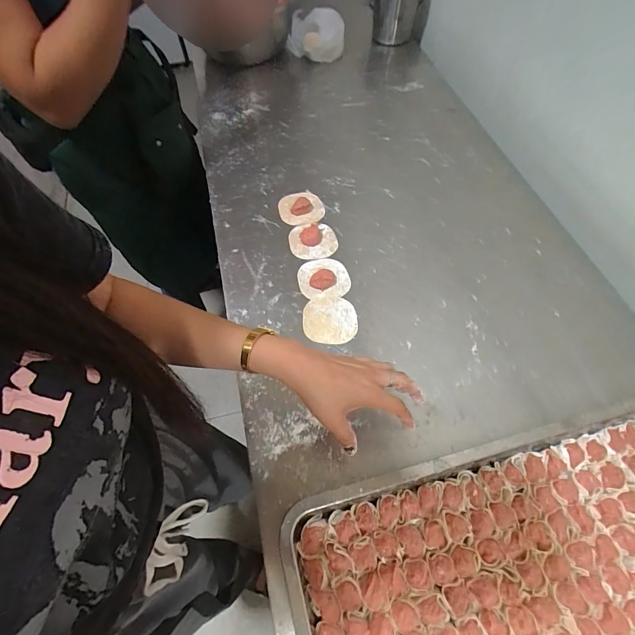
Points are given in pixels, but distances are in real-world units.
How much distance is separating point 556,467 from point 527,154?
81.4 cm

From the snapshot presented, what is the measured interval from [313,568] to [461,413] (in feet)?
0.850

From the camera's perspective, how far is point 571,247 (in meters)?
0.567

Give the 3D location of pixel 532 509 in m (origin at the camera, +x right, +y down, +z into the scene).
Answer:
(0.238, 0.212, 0.392)

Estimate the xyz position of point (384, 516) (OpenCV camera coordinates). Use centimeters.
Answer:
(7.4, 22.0, 39.1)

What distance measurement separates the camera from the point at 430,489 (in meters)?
0.400

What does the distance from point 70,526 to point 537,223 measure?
2.305 ft

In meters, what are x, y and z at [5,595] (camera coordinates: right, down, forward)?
(-0.132, 0.117, 0.150)

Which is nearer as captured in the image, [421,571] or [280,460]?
[421,571]

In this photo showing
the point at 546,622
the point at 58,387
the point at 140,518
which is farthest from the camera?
the point at 546,622

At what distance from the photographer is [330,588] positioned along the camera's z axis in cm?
36.3

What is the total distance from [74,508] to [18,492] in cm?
3.2

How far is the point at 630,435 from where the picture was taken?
426 mm

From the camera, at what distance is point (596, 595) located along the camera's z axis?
354mm

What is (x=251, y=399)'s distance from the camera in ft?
1.620

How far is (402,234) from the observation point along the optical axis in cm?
62.9

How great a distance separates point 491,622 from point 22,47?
2.895ft

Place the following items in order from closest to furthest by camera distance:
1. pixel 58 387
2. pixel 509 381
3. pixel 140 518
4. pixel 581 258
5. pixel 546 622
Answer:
pixel 58 387, pixel 140 518, pixel 546 622, pixel 509 381, pixel 581 258

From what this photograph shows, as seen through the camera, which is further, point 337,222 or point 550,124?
point 550,124

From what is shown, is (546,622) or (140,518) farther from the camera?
(546,622)

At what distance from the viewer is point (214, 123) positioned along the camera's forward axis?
0.818 metres

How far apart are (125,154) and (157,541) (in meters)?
0.680

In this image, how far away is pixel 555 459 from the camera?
416 mm
